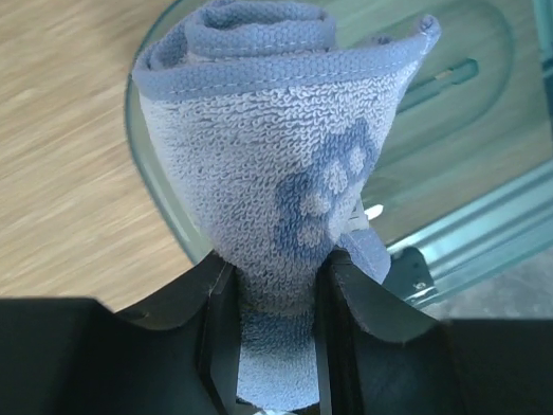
Input: How much distance separates the camera from point (489,253)?
Output: 38.9 centimetres
Input: How much distance separates the camera from the translucent teal tray at (454,77)?
Output: 30.8 centimetres
Input: How much distance separates the camera from the grey-blue towel at (274,151)?
Output: 9.5 centimetres
Input: How much distance separates the camera from point (290,82)?
Output: 8.8 centimetres
Input: How much distance separates the camera from point (76,277)?
Output: 32.5 centimetres
